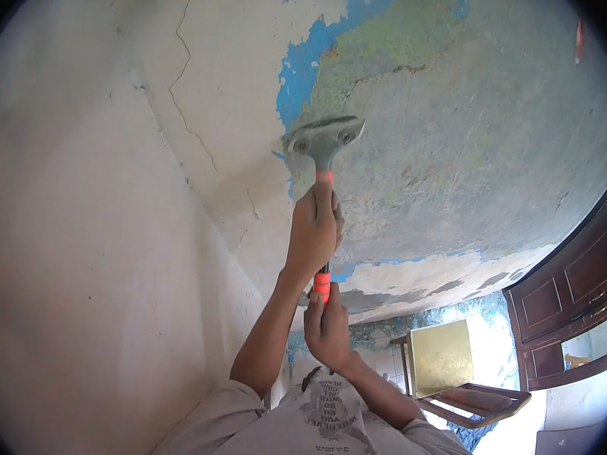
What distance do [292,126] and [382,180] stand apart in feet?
0.620

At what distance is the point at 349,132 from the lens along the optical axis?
0.274 meters

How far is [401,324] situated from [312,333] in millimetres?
1421

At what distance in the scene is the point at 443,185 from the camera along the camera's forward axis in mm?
405

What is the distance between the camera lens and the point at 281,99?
10.36 inches

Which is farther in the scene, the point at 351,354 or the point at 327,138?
the point at 351,354

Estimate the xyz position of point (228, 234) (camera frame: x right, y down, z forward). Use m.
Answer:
(-0.168, 0.016, 0.506)

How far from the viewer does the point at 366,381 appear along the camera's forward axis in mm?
306

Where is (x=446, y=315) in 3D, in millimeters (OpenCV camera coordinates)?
(1106, 664, 1454)

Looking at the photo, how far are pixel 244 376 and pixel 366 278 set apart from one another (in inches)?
21.69

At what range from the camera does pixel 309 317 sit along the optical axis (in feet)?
1.047

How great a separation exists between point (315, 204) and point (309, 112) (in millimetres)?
124

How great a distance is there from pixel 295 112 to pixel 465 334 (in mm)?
1401

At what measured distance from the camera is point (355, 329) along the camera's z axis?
56.82 inches

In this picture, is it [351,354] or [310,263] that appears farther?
[351,354]

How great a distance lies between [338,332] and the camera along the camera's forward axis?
1.017 feet

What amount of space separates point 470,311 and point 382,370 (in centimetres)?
89.4

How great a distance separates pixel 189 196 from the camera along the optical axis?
363mm

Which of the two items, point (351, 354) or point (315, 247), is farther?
point (351, 354)

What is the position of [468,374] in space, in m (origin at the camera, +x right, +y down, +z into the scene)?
(0.928, 0.802, 0.854)

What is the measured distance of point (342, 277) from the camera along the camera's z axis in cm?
74.4
